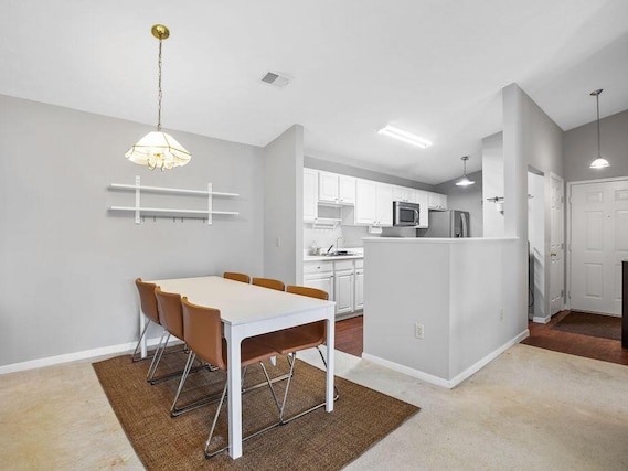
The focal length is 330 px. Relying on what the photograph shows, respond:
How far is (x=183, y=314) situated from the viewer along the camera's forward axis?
2.05 metres

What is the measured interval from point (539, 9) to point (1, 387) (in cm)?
501

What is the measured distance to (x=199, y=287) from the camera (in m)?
2.85

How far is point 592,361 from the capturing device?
10.5ft

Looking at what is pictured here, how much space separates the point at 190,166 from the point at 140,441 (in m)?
2.72

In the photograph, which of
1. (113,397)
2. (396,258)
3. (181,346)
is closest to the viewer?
(113,397)

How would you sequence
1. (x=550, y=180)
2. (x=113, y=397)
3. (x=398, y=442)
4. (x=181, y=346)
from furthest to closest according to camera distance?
(x=550, y=180) → (x=181, y=346) → (x=113, y=397) → (x=398, y=442)

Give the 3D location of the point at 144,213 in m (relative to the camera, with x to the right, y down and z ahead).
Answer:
(-1.76, -0.23, 3.40)

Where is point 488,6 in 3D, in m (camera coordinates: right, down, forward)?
(1.27, -1.67, 2.49)

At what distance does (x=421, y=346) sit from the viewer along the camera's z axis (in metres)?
2.77

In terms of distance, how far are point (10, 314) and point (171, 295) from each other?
178 cm

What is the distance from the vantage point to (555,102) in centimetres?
426

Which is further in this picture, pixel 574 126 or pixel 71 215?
pixel 574 126

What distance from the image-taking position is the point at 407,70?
10.1 ft

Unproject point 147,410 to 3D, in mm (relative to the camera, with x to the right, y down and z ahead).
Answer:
(-1116, 1172, 2192)

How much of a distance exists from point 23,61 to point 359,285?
4.20 meters

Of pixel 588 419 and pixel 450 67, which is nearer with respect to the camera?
pixel 588 419

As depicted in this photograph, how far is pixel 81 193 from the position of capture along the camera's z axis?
304 cm

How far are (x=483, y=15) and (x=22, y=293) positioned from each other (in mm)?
4355

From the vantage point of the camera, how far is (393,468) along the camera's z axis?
1.71 m

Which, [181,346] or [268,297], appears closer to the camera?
[268,297]

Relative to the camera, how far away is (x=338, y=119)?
12.6 ft

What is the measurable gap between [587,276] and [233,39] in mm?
5771
